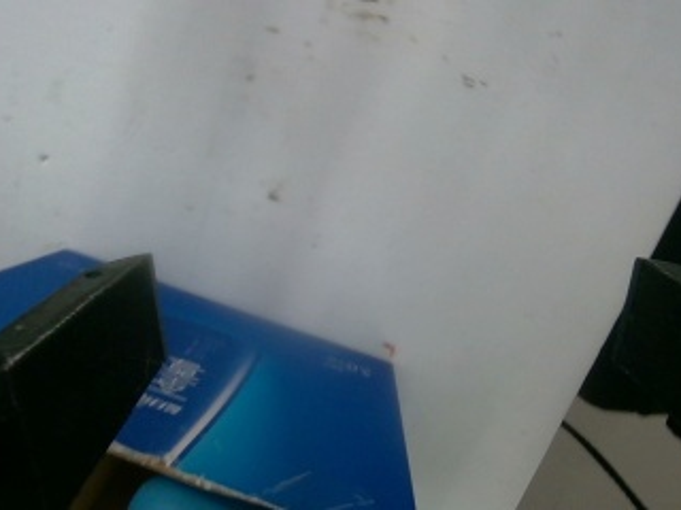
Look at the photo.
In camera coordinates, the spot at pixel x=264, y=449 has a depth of 20.0cm.
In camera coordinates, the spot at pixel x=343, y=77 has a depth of 29.0cm.
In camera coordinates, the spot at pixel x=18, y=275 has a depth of 26.2cm.
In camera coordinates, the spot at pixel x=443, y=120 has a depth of 29.5cm.
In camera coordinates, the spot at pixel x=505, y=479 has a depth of 35.6cm.
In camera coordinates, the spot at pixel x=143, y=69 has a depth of 29.1cm.
